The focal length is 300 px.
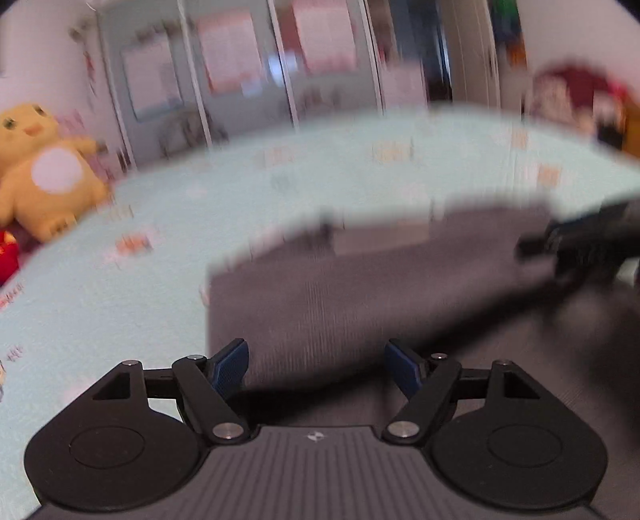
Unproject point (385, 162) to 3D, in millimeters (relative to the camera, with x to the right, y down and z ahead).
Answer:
(141, -224, 571)

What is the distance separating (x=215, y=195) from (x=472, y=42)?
2829mm

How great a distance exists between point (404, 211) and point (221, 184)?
0.445m

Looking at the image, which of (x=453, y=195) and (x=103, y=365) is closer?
(x=103, y=365)

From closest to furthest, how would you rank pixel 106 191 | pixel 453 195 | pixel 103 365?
pixel 103 365 → pixel 453 195 → pixel 106 191

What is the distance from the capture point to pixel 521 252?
199 millimetres

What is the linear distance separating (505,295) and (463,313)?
3.8cm

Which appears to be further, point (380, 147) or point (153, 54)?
point (153, 54)

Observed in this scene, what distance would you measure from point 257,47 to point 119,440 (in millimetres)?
2322

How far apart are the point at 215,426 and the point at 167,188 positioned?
84.9 cm

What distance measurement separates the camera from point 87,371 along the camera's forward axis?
206mm

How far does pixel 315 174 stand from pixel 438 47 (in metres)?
4.259

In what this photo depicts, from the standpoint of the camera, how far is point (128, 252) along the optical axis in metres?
0.414

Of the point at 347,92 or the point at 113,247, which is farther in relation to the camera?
the point at 347,92

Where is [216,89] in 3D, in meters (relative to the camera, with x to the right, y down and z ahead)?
(-0.718, -1.316, 1.775)

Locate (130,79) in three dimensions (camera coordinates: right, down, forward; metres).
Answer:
(-1.396, -1.443, 1.562)

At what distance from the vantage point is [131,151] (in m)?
1.855

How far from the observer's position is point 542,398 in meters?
0.062

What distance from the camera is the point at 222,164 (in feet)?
2.781

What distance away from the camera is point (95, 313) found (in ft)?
0.928

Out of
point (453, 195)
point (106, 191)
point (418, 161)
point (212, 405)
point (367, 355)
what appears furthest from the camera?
point (106, 191)

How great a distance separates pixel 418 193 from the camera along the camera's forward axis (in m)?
0.409

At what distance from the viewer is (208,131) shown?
6.332 feet
